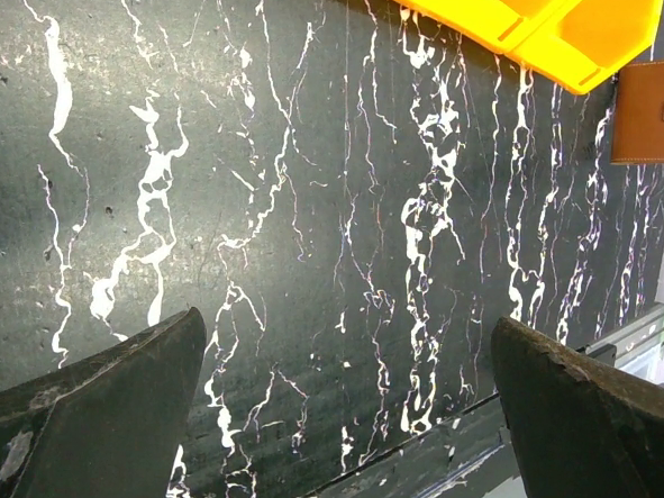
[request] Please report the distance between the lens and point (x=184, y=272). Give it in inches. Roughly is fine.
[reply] about 11 in
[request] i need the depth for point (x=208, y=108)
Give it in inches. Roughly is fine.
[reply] about 10 in
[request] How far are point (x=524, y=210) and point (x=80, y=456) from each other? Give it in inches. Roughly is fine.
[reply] about 17 in
